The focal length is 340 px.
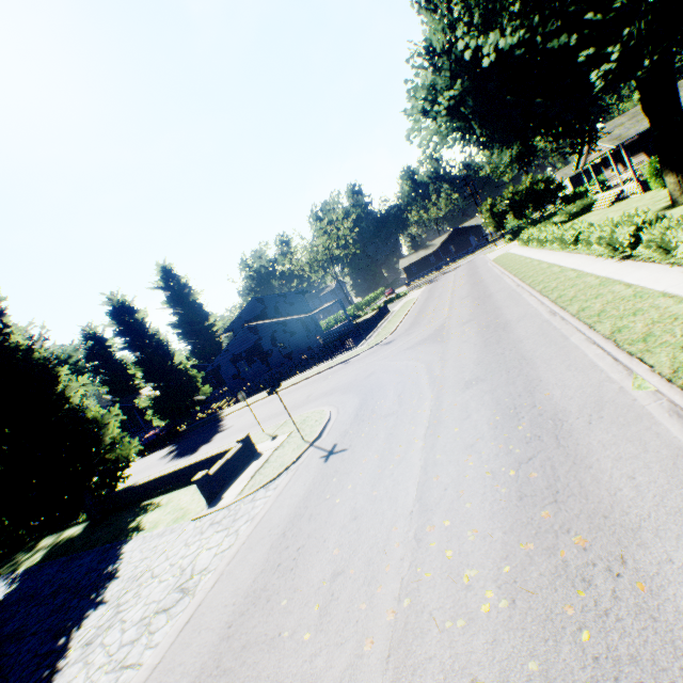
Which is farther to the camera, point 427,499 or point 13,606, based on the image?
point 13,606

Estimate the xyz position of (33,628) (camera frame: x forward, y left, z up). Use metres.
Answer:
(9.47, 8.54, -7.94)

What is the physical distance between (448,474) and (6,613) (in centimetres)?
1587

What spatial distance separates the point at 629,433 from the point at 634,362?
2219mm

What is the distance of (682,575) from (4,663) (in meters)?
13.9

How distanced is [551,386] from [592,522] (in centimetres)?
395

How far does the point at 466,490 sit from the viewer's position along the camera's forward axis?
588cm

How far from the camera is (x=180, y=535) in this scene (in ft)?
33.9

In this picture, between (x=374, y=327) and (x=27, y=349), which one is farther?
(x=374, y=327)

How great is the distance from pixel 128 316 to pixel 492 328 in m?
35.1

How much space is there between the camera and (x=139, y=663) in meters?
5.91

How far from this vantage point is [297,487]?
9.33 meters

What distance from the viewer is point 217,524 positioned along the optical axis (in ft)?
31.5

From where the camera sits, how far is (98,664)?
6387 mm

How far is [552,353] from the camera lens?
916 centimetres

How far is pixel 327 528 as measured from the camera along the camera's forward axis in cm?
685

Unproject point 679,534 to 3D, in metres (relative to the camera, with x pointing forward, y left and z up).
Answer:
(3.64, -3.60, -2.05)

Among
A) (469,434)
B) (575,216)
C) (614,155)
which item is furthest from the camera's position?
(614,155)

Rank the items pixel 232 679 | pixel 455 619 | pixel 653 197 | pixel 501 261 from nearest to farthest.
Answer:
pixel 455 619 → pixel 232 679 → pixel 653 197 → pixel 501 261

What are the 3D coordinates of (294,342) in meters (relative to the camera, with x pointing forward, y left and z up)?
(37.03, 5.15, -0.06)

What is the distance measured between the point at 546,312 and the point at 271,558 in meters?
12.0

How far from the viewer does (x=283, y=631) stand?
5035 millimetres

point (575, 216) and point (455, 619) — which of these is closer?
point (455, 619)
